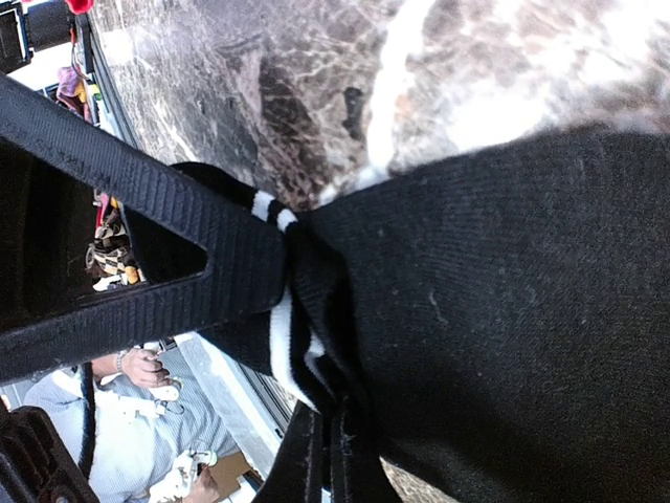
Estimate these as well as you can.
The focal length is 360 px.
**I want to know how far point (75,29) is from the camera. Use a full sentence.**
Seen from the camera, point (75,29) lies at a depth of 11.6 inches.

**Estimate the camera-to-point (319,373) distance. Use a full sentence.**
In this image, the depth of point (319,373) is roughly 3.0 inches.

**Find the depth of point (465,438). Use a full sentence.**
The depth of point (465,438) is 2.4 inches.

